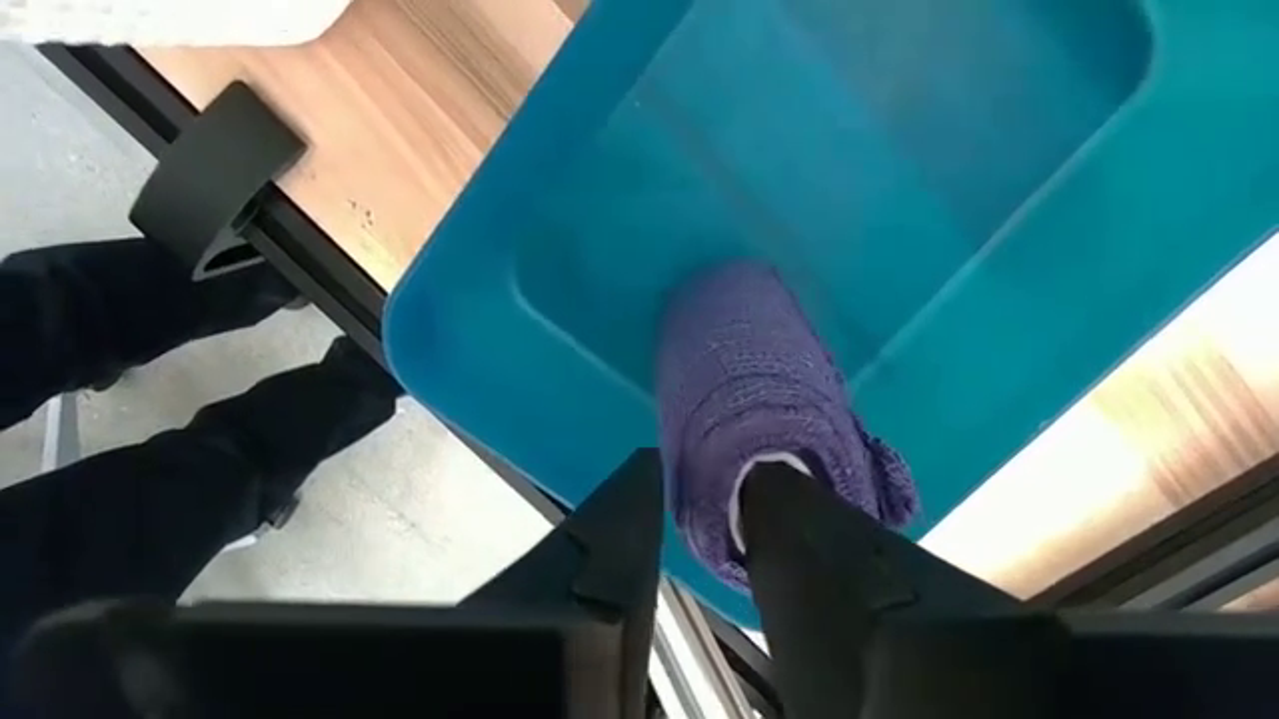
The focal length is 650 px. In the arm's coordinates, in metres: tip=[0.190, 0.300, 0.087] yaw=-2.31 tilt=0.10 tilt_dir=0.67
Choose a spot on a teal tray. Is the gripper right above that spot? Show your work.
Teal tray: pixel (960, 180)
Going straight down, the gripper lands at: (702, 474)
Error right in the image ≈ 0.071 m
Error up in the image ≈ 0.041 m
Image right, in the arm's axes = (cos(yaw), sin(yaw)) = (cos(-2.31), sin(-2.31)) = (-0.674, -0.739)
Image up, in the arm's axes = (-sin(yaw), cos(yaw)) = (0.739, -0.674)
Move = error right × image right + error up × image up = 0.071 × (-0.674, -0.739) + 0.041 × (0.739, -0.674) = (-0.018, -0.080) m
New position = tip + move = (0.190, 0.300) + (-0.018, -0.080) = (0.172, 0.220) m
Distance to move = √((-0.018)² + (-0.080)²) = 0.082 m
Lined up (within 0.02 m)? 0.082 ≥ 0.02, so no
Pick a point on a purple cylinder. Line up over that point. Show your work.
Purple cylinder: pixel (750, 390)
Going straight down, the gripper lands at: (702, 474)
Error right in the image ≈ 0.008 m
Error up in the image ≈ 0.012 m
Image right, in the arm's axes = (cos(yaw), sin(yaw)) = (cos(-2.31), sin(-2.31)) = (-0.674, -0.739)
Image up, in the arm's axes = (-sin(yaw), cos(yaw)) = (0.739, -0.674)
Move = error right × image right + error up × image up = 0.008 × (-0.674, -0.739) + 0.012 × (0.739, -0.674) = (0.003, -0.014) m
New position = tip + move = (0.190, 0.300) + (0.003, -0.014) = (0.193, 0.286) m
Distance to move = √(0.003² + (-0.014)²) = 0.014 m
Already lined up (within 0.02 m)? 0.014 < 0.02, so yes
